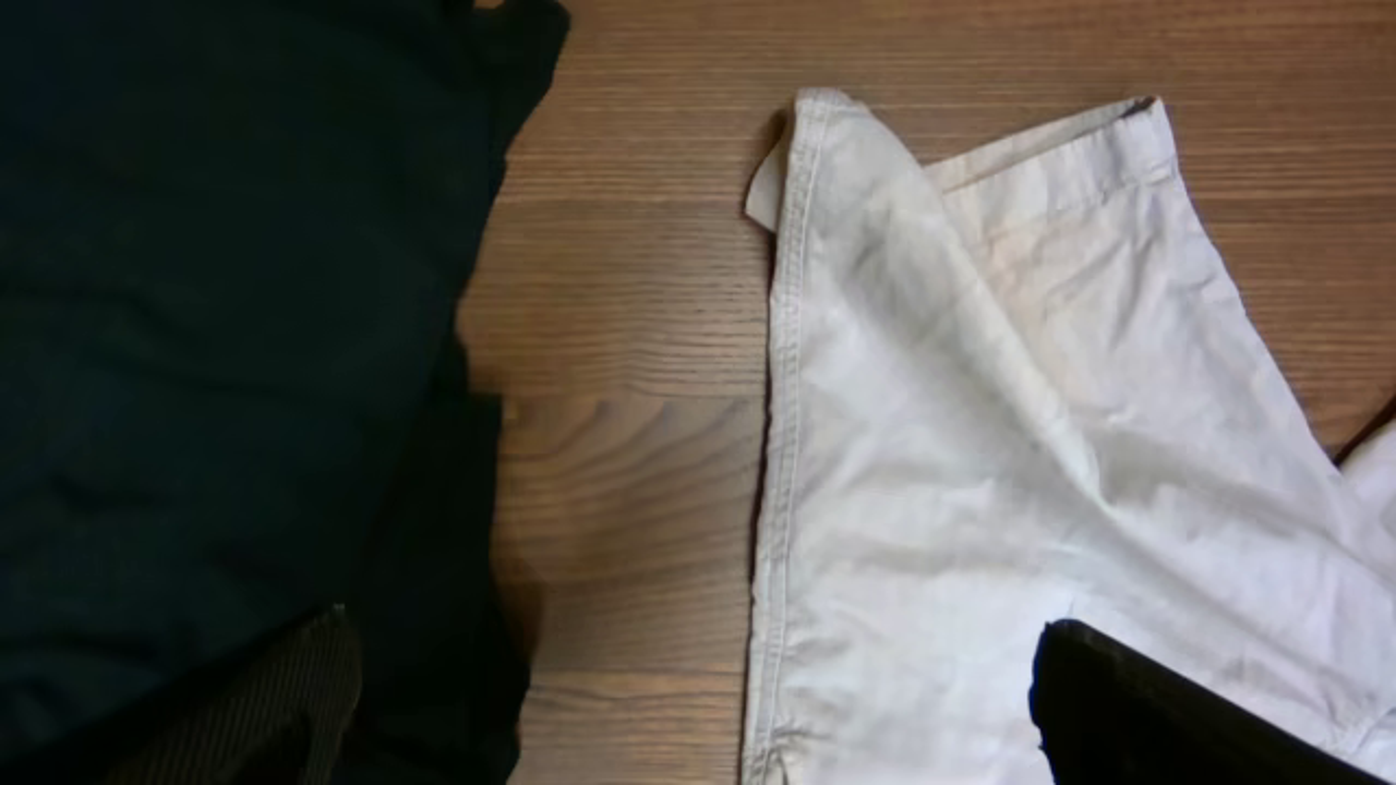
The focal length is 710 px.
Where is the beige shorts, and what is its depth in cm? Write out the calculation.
Pixel: (1050, 461)
Edge pixels: (771, 437), (1312, 437)
Size in pixels = 1312 − 771 = 541 px
True size ≈ 26.0 cm
Distance from the camera = focal length × true size / size in pixels = 710 × 26.0 / 541 = 34.1 cm
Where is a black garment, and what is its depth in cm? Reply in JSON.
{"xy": [254, 142], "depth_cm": 28.6}
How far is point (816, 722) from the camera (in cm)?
32.4
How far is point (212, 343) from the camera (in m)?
0.285
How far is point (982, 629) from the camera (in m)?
0.328
